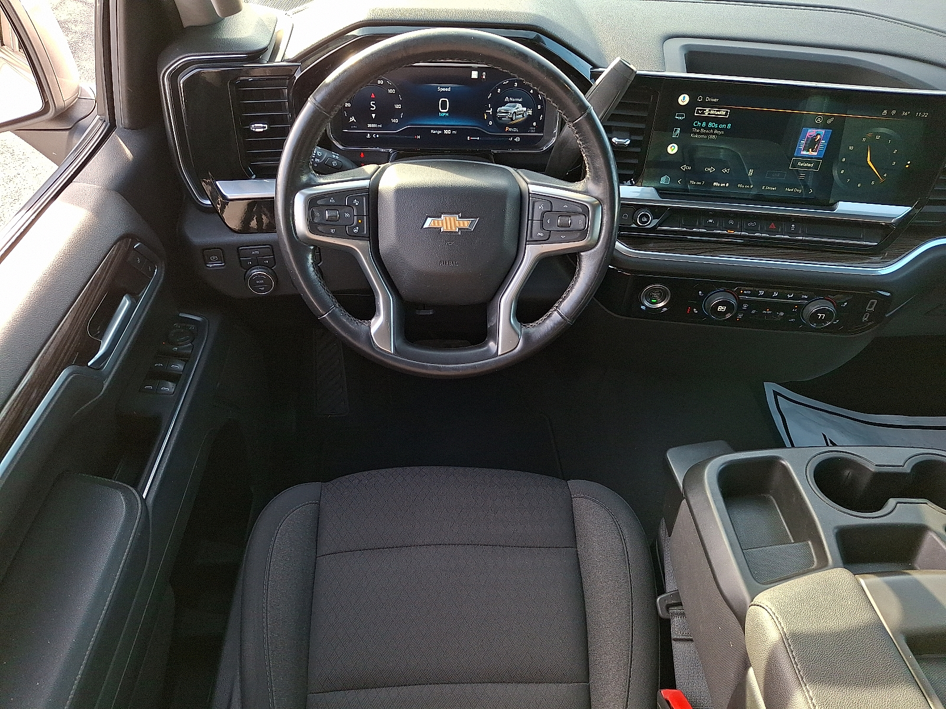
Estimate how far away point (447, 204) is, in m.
0.738
